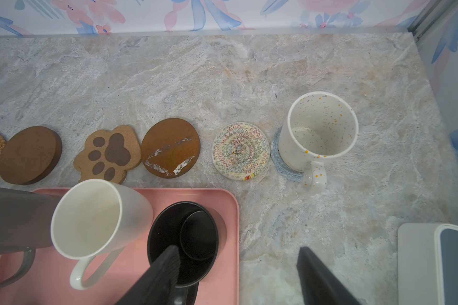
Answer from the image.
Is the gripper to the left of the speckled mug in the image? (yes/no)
yes
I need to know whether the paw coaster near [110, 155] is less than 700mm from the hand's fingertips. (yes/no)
yes
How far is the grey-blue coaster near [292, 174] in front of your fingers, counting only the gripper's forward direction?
204mm
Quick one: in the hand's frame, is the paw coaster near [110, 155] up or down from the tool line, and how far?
down: 61mm
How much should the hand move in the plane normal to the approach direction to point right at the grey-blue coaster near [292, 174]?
right: 90mm, then down: 79mm
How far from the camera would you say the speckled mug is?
311mm
